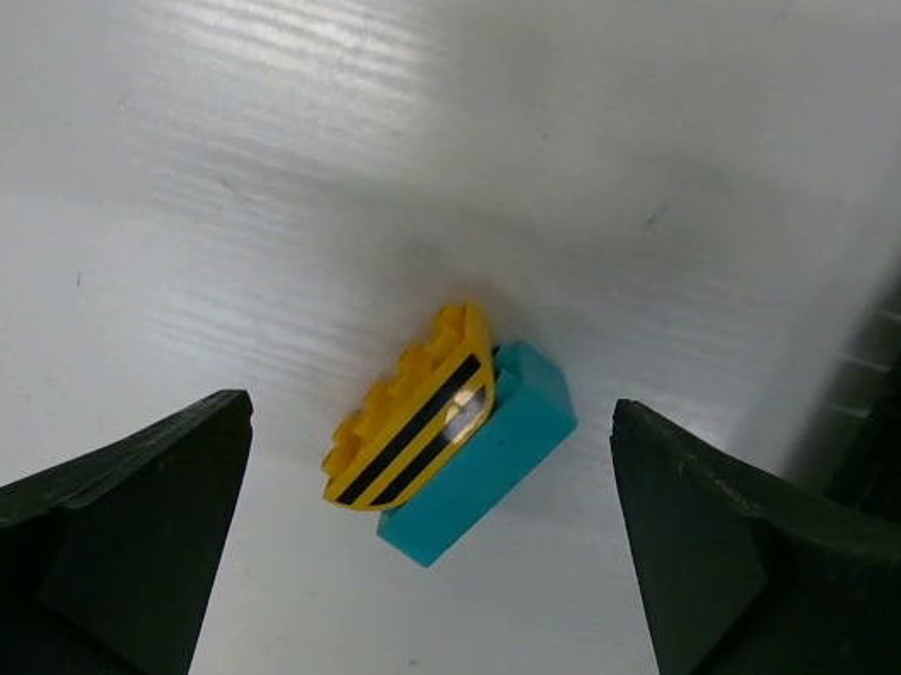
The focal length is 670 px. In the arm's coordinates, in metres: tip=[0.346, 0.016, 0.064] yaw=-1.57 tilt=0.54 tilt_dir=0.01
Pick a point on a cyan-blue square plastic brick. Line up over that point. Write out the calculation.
Cyan-blue square plastic brick: at (531, 420)
Going straight down, the gripper lands at: (431, 370)
Offset right in the image ≈ 0.026 m
Offset up in the image ≈ -0.013 m
Image right, in the arm's axes = (cos(yaw), sin(yaw)) = (cos(-1.57), sin(-1.57)) = (0.001, -1.000)
Image up, in the arm's axes = (-sin(yaw), cos(yaw)) = (1.000, 0.001)
Move = offset right × image right + offset up × image up = 0.026 × (0.001, -1.000) + (-0.013) × (1.000, 0.001) = (-0.013, -0.026) m
Target = tip + move = (0.346, 0.016) + (-0.013, -0.026) = (0.333, -0.010) m
Length of the move = √((-0.013)² + (-0.026)²) = 0.029 m
Lined up before moving (within 0.02 m)? 0.029 ≥ 0.02, so no
